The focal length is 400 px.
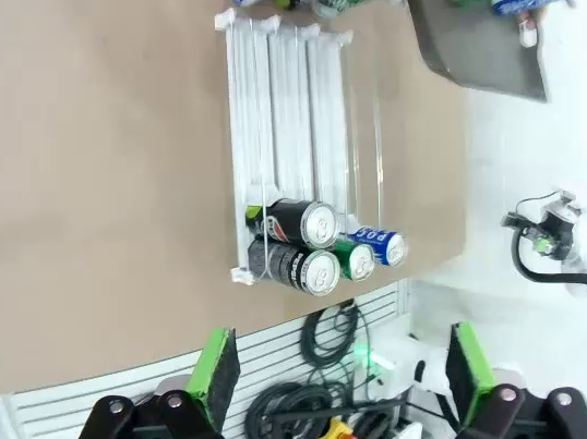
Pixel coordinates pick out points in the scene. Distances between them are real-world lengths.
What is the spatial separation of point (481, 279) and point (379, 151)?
1.435m

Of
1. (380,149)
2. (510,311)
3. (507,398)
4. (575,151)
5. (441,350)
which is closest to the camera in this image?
(507,398)

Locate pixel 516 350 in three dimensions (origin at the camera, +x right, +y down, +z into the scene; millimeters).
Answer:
(1103, 648, 1662)

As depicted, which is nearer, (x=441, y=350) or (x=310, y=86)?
(x=310, y=86)

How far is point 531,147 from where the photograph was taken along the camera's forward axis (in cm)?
149.9

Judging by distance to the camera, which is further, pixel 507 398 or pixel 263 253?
pixel 263 253

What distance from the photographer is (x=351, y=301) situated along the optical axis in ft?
2.990

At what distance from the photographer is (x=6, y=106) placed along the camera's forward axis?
34.8cm

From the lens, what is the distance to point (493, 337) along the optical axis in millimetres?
1776

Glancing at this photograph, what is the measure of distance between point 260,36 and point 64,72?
0.288 metres

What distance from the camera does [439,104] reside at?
34.07 inches

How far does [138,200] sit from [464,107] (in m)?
0.848

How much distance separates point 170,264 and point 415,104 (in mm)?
605

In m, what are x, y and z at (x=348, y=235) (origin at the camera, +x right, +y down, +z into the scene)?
(0.087, 0.026, 0.620)

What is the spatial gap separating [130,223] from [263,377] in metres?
0.496

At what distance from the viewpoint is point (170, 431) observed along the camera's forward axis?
0.088m

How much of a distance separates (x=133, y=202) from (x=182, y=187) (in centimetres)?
6.9

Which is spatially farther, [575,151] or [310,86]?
[575,151]

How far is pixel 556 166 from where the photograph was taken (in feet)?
4.601

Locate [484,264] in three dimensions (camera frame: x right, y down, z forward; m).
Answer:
(0.967, 0.228, 1.829)

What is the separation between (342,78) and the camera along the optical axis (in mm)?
659

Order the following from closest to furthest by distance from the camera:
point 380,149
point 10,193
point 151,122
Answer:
point 10,193, point 151,122, point 380,149

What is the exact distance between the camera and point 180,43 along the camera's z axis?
47.5 centimetres
